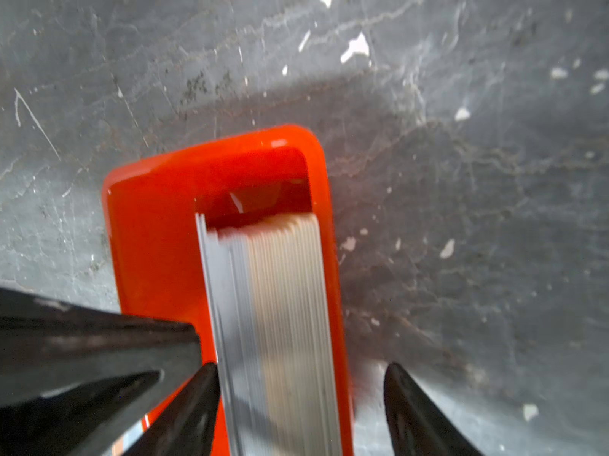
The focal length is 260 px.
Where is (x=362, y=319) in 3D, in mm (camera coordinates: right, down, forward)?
(25, 38, 112)

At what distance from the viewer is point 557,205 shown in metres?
0.08

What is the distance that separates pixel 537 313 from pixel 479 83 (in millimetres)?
77

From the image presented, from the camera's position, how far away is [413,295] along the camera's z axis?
4.05 inches

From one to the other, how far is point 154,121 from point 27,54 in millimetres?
132

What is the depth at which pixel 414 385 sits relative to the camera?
0.08 m

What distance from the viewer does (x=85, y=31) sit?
15.5cm

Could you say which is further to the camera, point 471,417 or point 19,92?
point 19,92

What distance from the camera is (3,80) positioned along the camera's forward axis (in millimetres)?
196

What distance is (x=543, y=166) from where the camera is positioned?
3.29 inches

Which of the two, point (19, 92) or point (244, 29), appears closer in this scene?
point (244, 29)

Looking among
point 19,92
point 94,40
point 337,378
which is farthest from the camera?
point 19,92

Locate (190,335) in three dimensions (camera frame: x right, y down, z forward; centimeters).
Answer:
(-4.5, 4.0, 10.2)

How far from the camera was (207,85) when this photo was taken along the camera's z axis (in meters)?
0.13

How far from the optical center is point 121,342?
0.08 metres

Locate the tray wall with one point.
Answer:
(152, 236)

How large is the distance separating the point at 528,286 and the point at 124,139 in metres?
0.21
